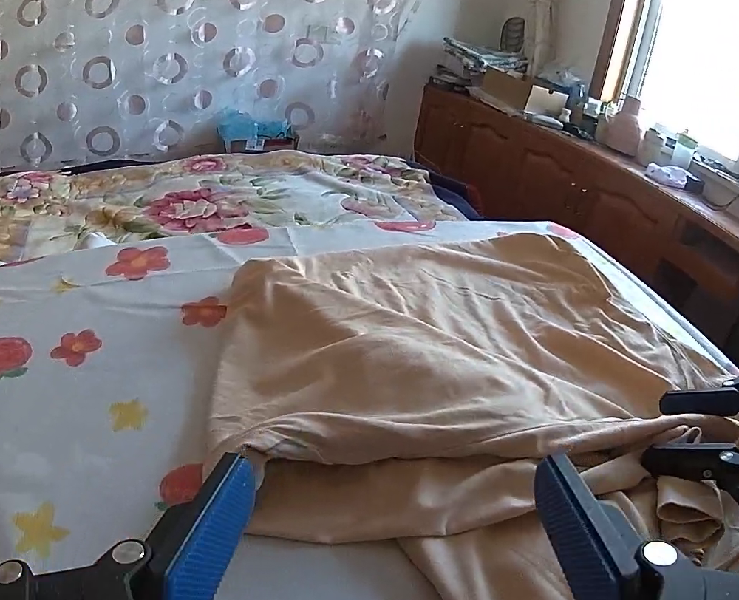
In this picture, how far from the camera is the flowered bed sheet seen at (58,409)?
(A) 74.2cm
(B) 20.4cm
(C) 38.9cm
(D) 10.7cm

(B)

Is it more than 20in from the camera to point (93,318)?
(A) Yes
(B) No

(B)

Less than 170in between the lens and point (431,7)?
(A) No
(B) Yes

(B)

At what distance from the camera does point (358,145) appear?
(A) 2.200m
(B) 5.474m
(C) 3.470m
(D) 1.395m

(A)

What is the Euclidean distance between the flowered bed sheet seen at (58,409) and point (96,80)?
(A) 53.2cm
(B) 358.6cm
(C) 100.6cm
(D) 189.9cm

(D)

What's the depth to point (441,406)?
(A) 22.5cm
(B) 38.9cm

(A)

